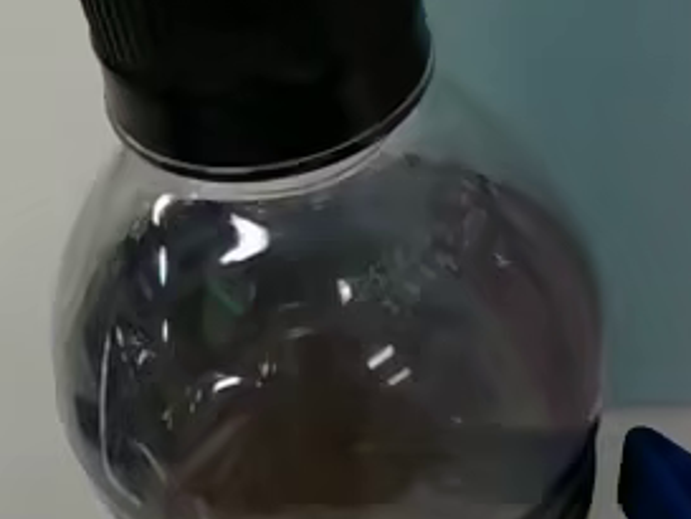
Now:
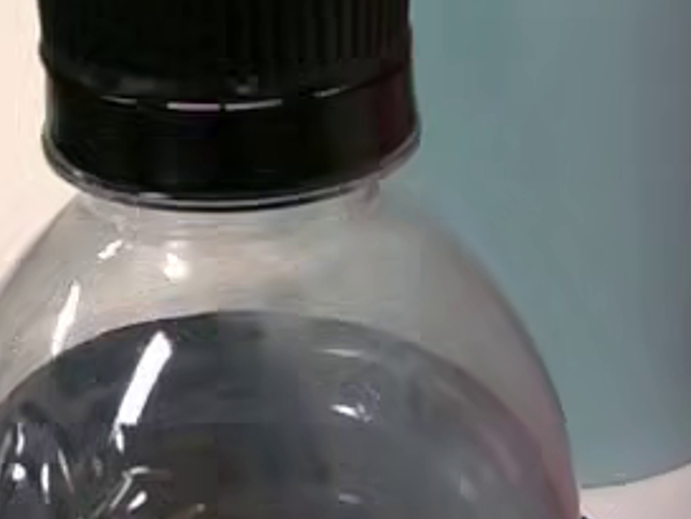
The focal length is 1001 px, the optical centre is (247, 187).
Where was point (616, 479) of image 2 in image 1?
out of view
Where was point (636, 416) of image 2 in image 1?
out of view
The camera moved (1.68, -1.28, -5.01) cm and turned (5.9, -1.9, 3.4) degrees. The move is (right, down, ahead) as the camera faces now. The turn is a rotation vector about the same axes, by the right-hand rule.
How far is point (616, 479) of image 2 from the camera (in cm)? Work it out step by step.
Same point in image 1: out of view, so can't triangulate
Depth ≈ 28.6 cm
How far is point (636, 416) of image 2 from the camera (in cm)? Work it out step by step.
Same point in image 1: out of view, so can't triangulate
Depth ≈ 26.9 cm
